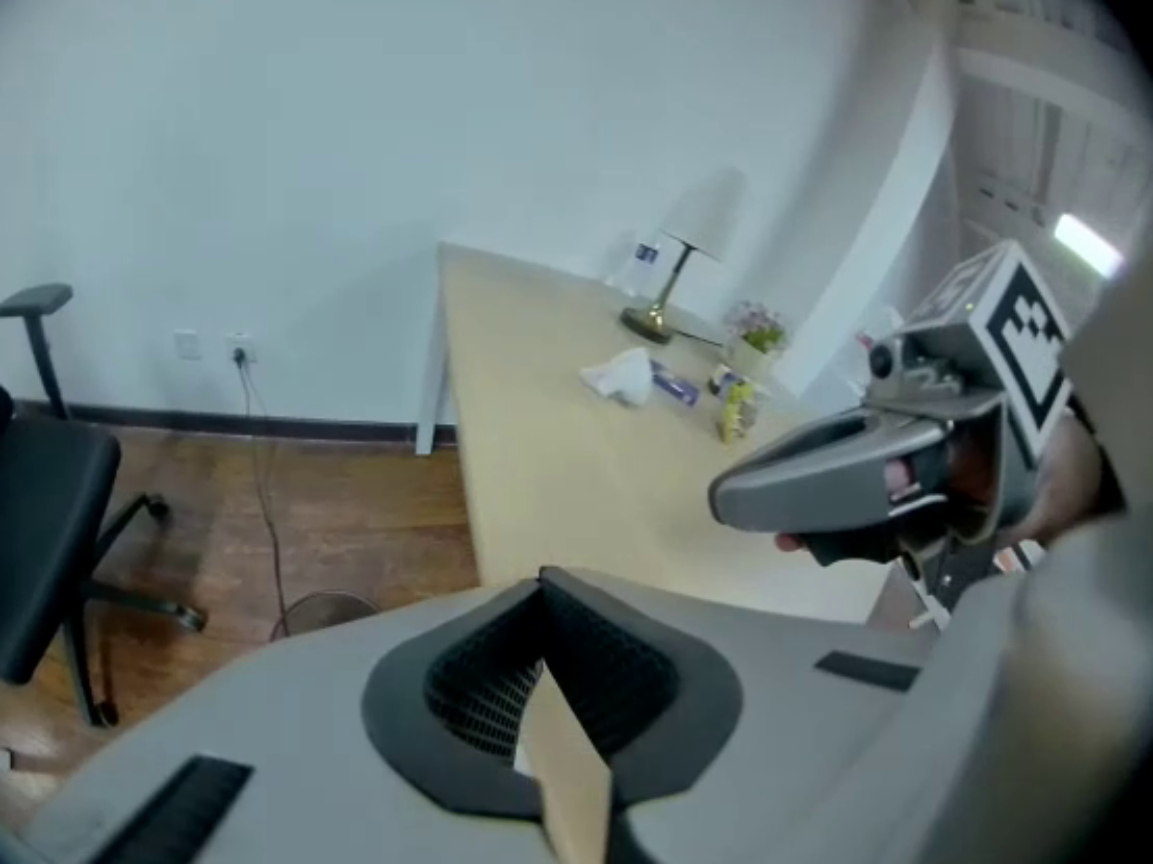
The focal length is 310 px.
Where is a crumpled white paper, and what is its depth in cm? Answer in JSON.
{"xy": [621, 375], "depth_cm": 34.4}
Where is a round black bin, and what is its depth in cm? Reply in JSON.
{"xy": [327, 615], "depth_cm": 63.7}
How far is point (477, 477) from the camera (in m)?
0.222
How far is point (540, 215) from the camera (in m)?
0.746
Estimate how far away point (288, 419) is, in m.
0.920
